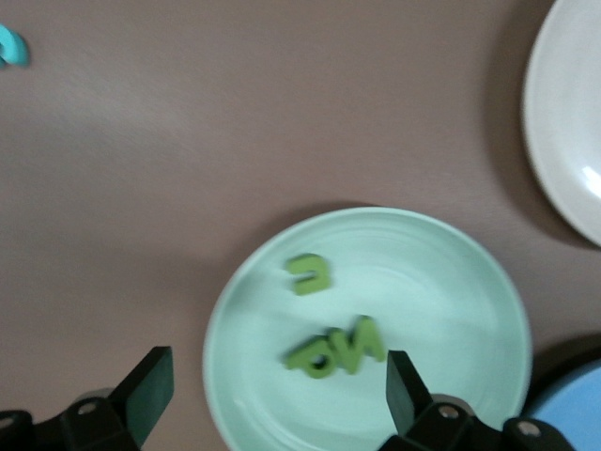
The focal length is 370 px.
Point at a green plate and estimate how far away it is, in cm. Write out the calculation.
Pixel: (443, 304)
Edge pixels: (208, 329), (528, 329)
Apparent size = 528 − 208 = 320 px
Real size ≈ 19.5 cm
Distance from the camera = focal length × real size ÷ apparent size = 370 × 19.5 ÷ 320 = 22.5 cm
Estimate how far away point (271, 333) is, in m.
0.236
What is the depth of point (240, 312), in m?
0.230
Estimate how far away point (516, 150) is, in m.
0.232
